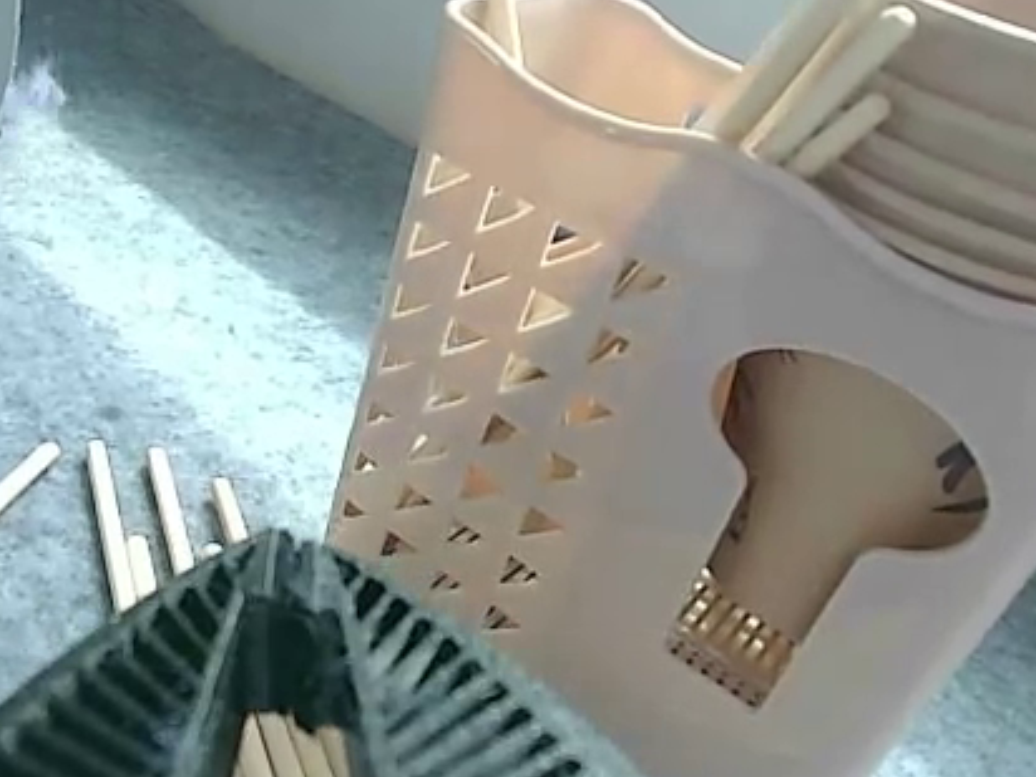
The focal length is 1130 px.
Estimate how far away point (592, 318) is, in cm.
22.2
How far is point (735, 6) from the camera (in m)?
0.482
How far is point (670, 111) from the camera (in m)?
0.274
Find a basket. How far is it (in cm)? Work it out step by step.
Pixel: (617, 398)
Edges: (397, 231), (982, 633)
Size in pixels = √((982 − 397)² + (633 − 231)²) = 710 px
True size ≈ 13.6 cm
Depth = focal length × true size / size in pixels = 1130 × 13.6 / 710 = 21.6 cm
